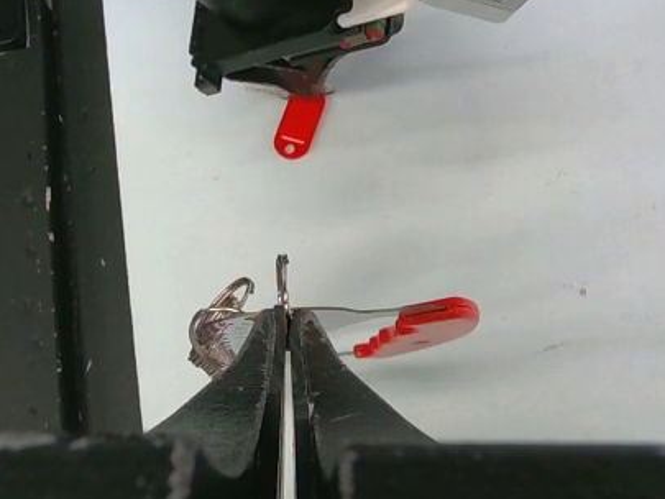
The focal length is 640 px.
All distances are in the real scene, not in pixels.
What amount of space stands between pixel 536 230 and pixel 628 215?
0.05m

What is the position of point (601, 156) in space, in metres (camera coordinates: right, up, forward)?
(0.156, 0.054, 0.382)

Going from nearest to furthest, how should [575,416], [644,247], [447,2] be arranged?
[447,2]
[575,416]
[644,247]

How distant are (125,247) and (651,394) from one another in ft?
0.97

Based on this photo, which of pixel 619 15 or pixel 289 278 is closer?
pixel 289 278

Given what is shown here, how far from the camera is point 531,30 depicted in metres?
0.41

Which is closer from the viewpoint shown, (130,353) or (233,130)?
(130,353)

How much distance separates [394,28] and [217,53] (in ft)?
0.26

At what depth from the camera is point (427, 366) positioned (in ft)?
1.13

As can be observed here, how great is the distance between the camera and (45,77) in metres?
0.40

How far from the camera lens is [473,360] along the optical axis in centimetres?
34.7

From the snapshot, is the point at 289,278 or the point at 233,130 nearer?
the point at 289,278

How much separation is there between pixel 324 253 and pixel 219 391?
0.884ft

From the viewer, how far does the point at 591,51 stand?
0.40m

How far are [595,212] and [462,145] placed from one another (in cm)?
8.4

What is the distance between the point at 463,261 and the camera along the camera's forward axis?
363 mm

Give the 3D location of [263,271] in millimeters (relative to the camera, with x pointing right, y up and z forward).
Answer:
(-39, -12, 360)

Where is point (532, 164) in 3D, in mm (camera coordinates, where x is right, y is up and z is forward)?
(116, 49, 380)

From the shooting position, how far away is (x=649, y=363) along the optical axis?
13.65 inches

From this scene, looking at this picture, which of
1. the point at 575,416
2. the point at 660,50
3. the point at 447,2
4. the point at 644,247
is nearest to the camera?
the point at 447,2

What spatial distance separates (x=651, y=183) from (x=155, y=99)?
0.30 m

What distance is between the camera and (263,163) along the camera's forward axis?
0.38 metres

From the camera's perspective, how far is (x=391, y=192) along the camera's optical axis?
1.228 ft
